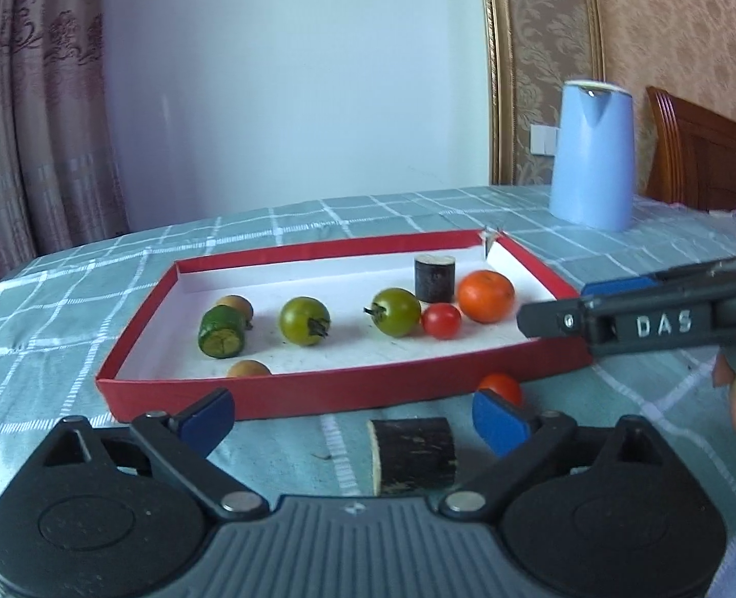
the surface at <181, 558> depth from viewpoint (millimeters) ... 43
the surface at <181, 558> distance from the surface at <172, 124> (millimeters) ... 1300
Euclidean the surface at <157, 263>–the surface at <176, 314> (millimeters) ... 163
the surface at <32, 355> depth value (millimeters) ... 245
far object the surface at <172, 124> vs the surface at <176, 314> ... surface at <172, 124>
